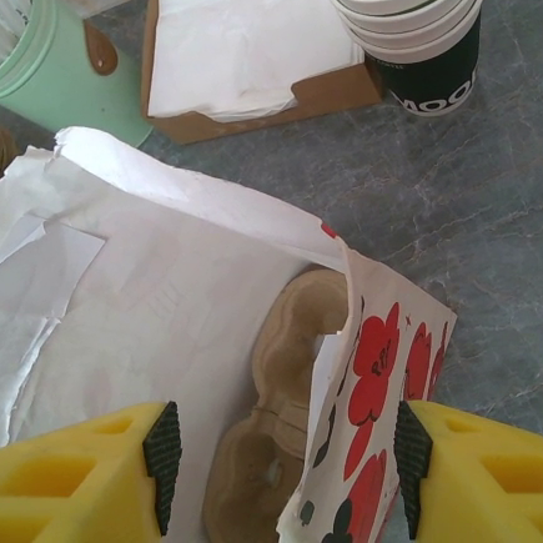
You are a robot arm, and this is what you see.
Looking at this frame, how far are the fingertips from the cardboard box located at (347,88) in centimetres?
33.3 cm.

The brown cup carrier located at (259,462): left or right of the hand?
Left.

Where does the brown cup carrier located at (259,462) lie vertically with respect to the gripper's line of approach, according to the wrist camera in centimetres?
22.3 cm down.

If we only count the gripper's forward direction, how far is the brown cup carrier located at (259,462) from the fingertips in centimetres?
17.4 cm.

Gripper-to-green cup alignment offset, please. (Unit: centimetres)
18.7 cm left, then 1.6 cm up.

